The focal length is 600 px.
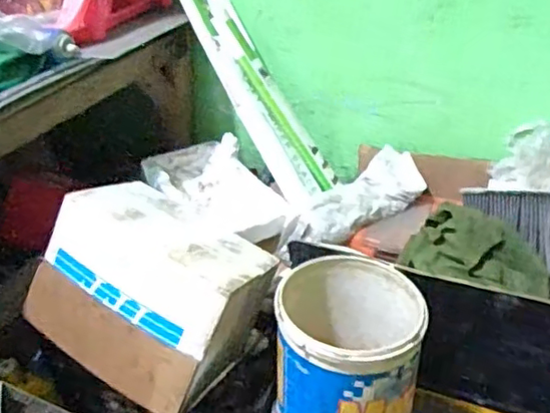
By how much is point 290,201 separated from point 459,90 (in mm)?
359

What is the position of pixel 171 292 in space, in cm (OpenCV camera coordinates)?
(-13.0, 10.5, 74.9)

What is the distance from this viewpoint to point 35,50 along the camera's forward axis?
2.640 ft

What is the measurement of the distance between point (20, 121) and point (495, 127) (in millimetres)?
789

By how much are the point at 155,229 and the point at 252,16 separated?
49.5 cm

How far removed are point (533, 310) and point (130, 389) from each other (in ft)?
1.67

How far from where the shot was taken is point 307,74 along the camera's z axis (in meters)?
1.13

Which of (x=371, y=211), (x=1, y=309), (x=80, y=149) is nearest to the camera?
(x=1, y=309)

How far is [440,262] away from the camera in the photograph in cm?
89.3

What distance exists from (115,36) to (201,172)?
0.32m

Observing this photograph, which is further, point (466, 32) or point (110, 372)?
point (466, 32)

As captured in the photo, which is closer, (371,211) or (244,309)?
(244,309)

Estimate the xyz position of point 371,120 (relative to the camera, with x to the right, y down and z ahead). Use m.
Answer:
(0.181, -0.166, 1.153)

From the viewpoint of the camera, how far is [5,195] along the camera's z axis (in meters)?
0.81

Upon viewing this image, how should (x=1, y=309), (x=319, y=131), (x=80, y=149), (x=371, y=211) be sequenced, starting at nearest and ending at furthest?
(x=1, y=309), (x=80, y=149), (x=371, y=211), (x=319, y=131)

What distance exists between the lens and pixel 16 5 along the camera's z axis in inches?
39.61

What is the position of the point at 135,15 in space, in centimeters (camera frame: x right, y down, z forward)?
(-24.9, -34.1, 102.5)

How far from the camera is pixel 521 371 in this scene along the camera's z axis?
82.4 centimetres

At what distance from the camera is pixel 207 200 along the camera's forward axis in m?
1.10

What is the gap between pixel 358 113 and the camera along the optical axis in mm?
1153

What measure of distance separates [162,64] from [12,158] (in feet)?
1.22

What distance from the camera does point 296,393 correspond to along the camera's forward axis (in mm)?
786

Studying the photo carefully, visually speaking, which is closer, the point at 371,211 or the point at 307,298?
the point at 307,298
